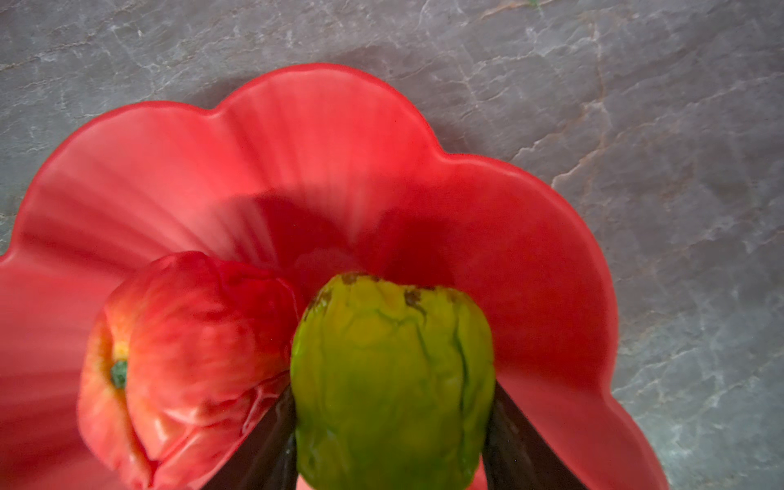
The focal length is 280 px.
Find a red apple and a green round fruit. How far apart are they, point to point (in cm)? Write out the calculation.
Red apple: pixel (182, 360), depth ≈ 7.5 cm
Green round fruit: pixel (392, 373), depth ≈ 7.1 cm
Gap in the image plane ≈ 5.7 cm
Depth gap = 7.5 - 7.1 = 0.4 cm
Straight-line distance = sqrt(gap in the image plane^2 + depth gap^2) = sqrt(5.7^2 + 0.4^2) = 5.7 cm
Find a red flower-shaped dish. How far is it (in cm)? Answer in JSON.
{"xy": [317, 140], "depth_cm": 11.5}
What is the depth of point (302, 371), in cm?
7.6
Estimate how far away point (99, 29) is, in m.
0.167
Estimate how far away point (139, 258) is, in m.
0.125
